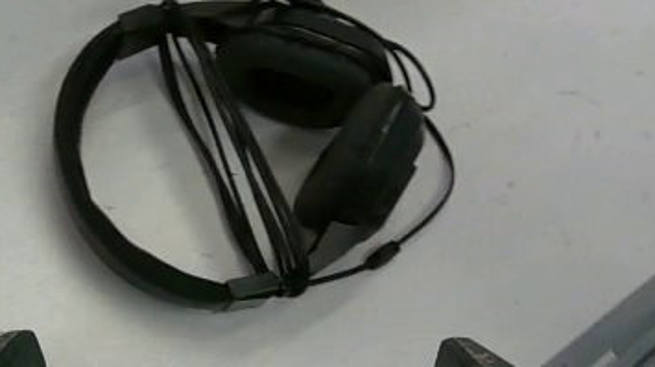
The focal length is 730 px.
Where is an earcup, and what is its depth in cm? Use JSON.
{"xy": [355, 185], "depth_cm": 35.5}
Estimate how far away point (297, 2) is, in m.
0.379
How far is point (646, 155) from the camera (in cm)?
53.8
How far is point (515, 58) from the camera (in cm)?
51.6
